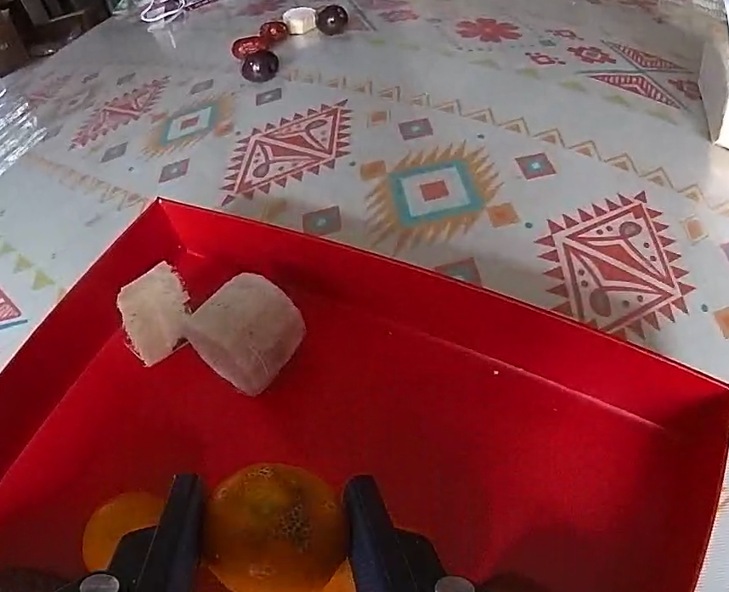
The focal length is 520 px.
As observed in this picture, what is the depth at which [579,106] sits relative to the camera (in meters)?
0.283

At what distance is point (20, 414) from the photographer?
171mm

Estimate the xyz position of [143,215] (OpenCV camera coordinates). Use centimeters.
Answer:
(-9.3, -3.6, 20.6)

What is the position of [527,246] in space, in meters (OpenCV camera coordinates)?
(0.070, -0.022, 0.215)

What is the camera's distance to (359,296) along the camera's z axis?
0.190 meters

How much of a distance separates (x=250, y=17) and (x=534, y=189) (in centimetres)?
37.0

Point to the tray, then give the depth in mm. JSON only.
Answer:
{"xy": [532, 379], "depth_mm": 170}

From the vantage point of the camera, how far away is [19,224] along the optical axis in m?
0.289

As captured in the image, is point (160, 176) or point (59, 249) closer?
point (59, 249)

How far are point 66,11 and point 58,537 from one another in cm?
412.7

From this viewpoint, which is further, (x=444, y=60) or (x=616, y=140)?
(x=444, y=60)

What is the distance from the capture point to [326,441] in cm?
16.6

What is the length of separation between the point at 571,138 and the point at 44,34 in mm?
4139

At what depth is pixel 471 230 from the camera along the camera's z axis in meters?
0.225

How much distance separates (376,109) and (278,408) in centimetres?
20.0

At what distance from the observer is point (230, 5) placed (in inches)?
19.91

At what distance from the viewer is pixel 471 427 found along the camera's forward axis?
163 mm

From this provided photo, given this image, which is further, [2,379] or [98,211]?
[98,211]
